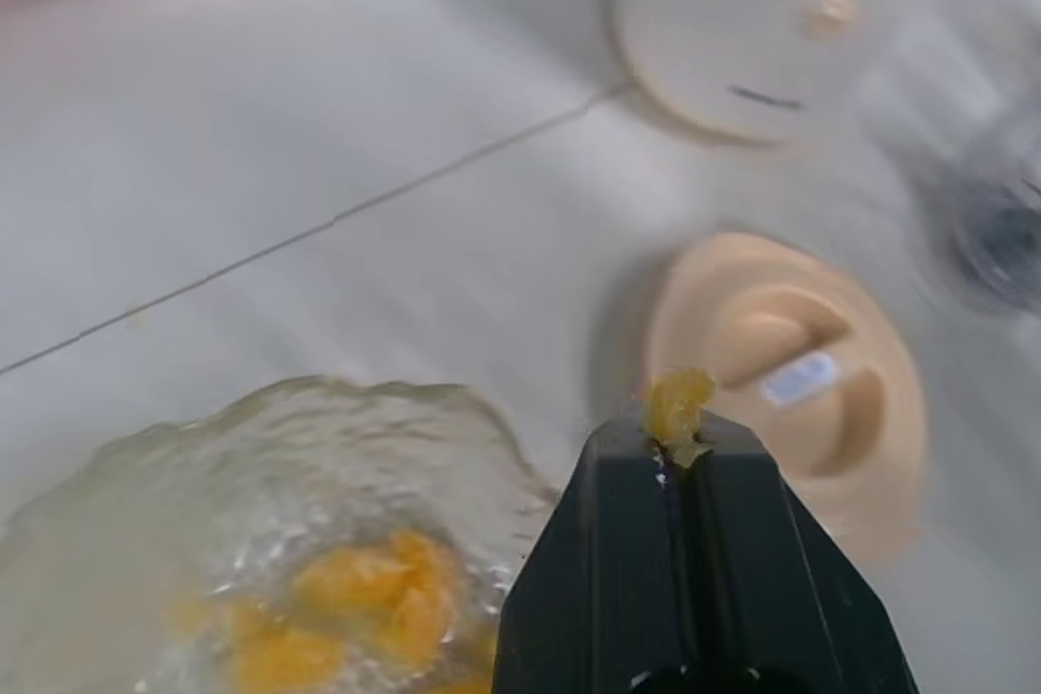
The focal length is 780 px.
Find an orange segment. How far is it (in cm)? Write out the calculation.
Location: (285, 661)
Endpoints: (229, 670), (343, 652)
Size in pixels = sqrt((343 - 229)^2 + (670 - 652)^2) = 115 px
Real size: about 3.0 cm
Depth = focal length * real size / size in pixels = 780 * 3.0 / 115 = 20.3 cm
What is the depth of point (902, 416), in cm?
32.4
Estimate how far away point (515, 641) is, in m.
0.06
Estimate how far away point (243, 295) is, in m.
0.27
